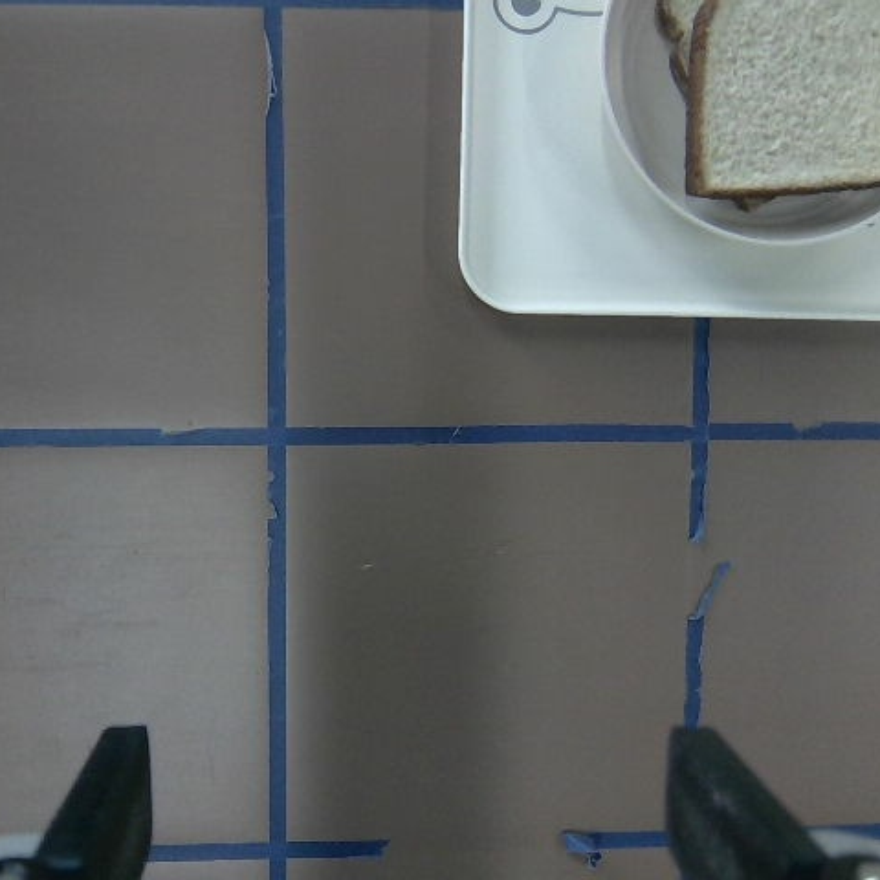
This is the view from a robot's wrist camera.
[request] Determine the left-right offset of the bread seen at (794,77) from the fingertips. I need it in inches. Reply in plain English.
[reply] Roughly 8.8 in right.
[request] Forward gap along the gripper's pointing direction between gripper tips and the bread seen at (794,77) in inches? Reply in plain English.
[reply] 12.2 in along the approach axis.
[request] How much up or down, in end-effector terms, separates the jaws' aim from the bread seen at (794,77) in inches? Reply in plain English.
[reply] It's 8.5 in up.
